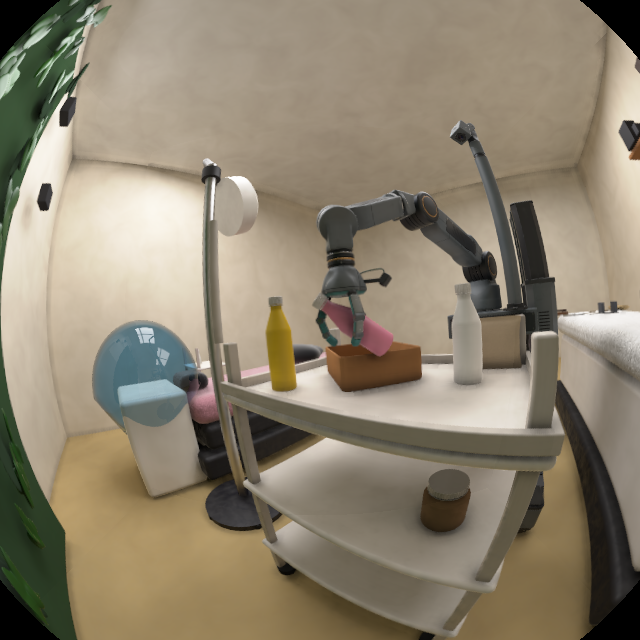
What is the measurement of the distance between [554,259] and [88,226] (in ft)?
19.75

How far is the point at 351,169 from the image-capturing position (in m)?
3.03

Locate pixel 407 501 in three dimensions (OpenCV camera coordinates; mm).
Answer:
(205, 426, 449)

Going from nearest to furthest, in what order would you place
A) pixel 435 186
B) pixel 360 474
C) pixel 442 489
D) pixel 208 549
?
pixel 442 489 < pixel 360 474 < pixel 208 549 < pixel 435 186

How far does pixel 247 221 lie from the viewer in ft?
5.08

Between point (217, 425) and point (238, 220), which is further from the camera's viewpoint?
point (238, 220)

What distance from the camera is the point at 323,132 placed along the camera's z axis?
2.21 m

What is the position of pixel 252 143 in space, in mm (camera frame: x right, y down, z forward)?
(-764, -1998, 2250)

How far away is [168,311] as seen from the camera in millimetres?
2376

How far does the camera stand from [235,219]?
5.059ft

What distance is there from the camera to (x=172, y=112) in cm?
144.8

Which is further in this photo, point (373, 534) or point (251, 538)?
point (251, 538)

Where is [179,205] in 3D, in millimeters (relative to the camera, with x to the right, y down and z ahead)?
(-1707, -1391, 2464)

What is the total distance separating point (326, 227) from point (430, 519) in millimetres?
631

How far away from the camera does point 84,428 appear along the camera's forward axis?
1501 mm

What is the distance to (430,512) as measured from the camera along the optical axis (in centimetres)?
34.2

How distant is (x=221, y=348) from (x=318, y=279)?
6.906ft

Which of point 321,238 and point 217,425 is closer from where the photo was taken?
point 217,425

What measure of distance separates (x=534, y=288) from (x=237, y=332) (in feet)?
9.86

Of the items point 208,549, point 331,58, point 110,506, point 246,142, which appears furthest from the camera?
point 246,142

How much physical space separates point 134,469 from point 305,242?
3884 millimetres

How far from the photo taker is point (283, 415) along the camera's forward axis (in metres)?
0.43

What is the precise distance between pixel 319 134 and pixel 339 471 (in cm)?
298.4
